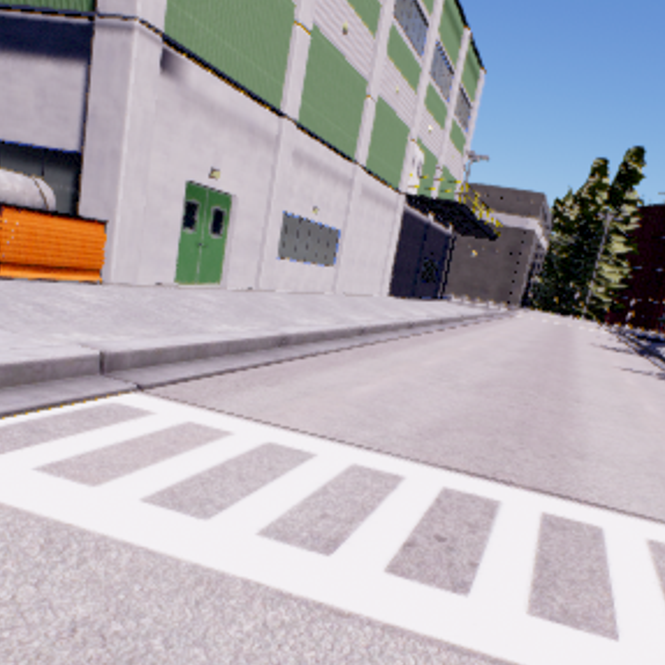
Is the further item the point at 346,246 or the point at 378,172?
the point at 378,172

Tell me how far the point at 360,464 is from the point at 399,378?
515cm

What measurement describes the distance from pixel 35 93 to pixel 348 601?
16.1 metres

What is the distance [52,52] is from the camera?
16.5 m

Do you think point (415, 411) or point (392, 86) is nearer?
point (415, 411)

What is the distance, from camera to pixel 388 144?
115ft

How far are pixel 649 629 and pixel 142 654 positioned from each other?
243 cm

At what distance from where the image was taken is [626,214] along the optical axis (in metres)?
76.1

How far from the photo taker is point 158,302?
50.2 ft

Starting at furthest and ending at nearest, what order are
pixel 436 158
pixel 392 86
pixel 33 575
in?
1. pixel 436 158
2. pixel 392 86
3. pixel 33 575

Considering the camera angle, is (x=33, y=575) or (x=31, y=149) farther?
(x=31, y=149)

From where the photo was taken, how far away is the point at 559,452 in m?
7.31

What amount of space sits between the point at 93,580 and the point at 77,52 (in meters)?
15.5

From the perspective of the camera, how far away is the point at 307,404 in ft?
24.6

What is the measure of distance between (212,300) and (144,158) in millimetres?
3322

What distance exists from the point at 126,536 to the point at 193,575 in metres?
0.49

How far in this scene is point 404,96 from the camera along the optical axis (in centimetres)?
3610

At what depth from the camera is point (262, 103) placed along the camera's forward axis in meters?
21.6

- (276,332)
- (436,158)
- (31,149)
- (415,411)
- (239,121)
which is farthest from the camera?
(436,158)

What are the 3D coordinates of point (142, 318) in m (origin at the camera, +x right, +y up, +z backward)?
(-3.34, 0.15, -13.23)

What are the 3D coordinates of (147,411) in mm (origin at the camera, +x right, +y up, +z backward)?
(-1512, -674, -6002)

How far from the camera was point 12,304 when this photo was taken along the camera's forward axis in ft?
35.1

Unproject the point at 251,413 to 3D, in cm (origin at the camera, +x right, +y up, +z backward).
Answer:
(-73, -76, -661)
